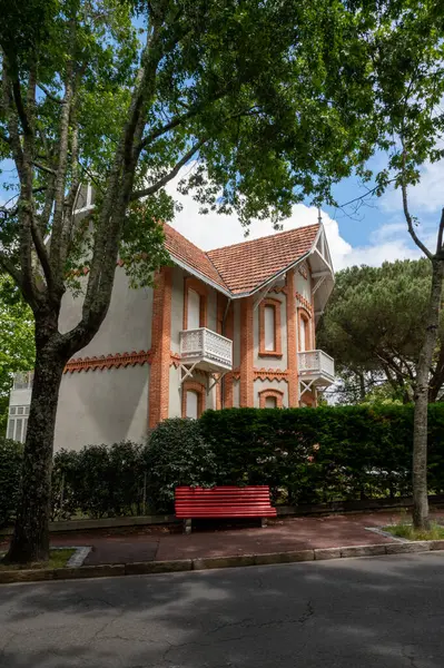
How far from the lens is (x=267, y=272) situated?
21234 millimetres

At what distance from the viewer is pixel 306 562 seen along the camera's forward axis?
8.15m

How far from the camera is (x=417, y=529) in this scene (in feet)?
31.2

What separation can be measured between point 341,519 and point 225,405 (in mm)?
8903

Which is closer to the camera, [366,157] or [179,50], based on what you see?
[179,50]

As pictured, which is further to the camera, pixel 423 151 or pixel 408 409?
pixel 408 409

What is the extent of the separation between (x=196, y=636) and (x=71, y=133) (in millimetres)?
10320

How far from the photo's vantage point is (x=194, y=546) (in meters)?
9.45

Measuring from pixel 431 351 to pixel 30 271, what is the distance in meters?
7.74

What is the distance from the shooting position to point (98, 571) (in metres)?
7.76

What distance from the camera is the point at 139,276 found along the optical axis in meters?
14.6

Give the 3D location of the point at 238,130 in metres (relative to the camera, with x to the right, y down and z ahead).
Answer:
(0.35, -4.23, 10.67)

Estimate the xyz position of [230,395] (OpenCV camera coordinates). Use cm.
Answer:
(36, 247, 2050)

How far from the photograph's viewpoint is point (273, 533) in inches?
416

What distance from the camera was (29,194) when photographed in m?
8.75

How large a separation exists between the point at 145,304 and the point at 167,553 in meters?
10.9

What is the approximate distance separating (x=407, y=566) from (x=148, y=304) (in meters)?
12.8

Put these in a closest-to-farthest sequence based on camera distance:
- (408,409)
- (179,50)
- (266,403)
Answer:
(179,50), (408,409), (266,403)

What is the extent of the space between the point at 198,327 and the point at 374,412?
7813 mm

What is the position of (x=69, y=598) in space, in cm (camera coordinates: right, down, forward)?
(-187, 324, 628)

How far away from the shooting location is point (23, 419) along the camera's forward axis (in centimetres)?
3005

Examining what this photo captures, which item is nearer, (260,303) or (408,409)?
(408,409)

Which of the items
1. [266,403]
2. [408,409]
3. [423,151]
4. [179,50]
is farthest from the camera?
[266,403]
